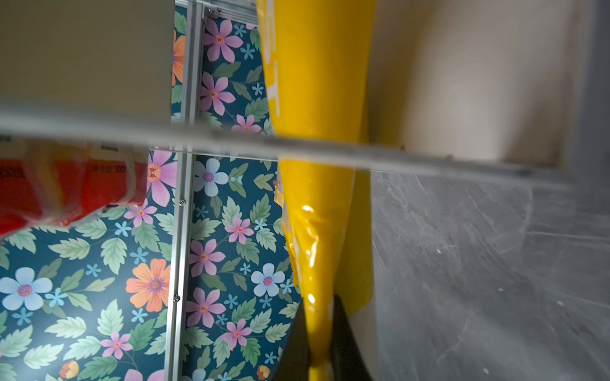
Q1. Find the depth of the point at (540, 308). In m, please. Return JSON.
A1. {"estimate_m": 0.162}

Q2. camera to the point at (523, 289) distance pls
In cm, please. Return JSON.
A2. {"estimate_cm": 17.4}

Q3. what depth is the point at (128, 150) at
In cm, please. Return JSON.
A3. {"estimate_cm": 19.7}

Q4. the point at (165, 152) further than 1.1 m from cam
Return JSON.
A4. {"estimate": false}

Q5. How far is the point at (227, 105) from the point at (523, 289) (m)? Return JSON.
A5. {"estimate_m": 0.599}

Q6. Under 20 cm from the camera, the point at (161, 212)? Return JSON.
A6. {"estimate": false}

